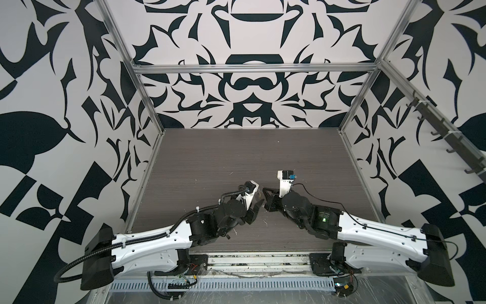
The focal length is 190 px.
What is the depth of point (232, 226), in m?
0.549
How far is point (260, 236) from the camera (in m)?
0.824
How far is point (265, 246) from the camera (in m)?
0.800
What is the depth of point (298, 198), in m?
0.525
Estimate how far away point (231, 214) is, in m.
0.511
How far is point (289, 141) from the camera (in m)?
1.172
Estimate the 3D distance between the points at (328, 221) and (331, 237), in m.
0.052
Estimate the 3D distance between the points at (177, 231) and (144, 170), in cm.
71.4
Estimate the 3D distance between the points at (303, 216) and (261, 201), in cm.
17.0
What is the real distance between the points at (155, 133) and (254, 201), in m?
0.793
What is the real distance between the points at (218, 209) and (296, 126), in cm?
90.9
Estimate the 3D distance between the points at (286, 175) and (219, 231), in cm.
27.1
